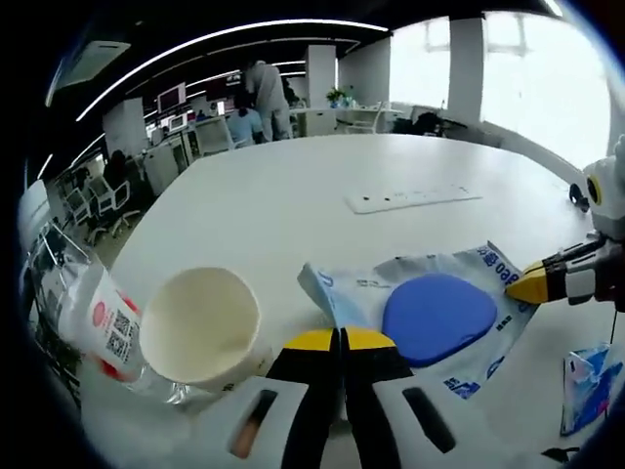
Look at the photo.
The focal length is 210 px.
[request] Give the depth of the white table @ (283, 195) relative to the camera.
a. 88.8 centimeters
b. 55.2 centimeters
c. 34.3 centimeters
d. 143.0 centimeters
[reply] c
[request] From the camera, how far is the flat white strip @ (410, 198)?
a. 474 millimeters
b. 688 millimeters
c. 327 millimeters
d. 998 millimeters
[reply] c
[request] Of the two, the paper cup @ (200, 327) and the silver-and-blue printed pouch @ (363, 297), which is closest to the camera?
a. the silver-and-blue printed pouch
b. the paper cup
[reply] b
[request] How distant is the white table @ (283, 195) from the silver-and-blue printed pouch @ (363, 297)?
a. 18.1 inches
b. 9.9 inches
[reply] b
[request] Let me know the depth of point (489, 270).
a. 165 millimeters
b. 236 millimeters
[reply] a
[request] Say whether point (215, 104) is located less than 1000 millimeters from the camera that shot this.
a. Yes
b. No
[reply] b
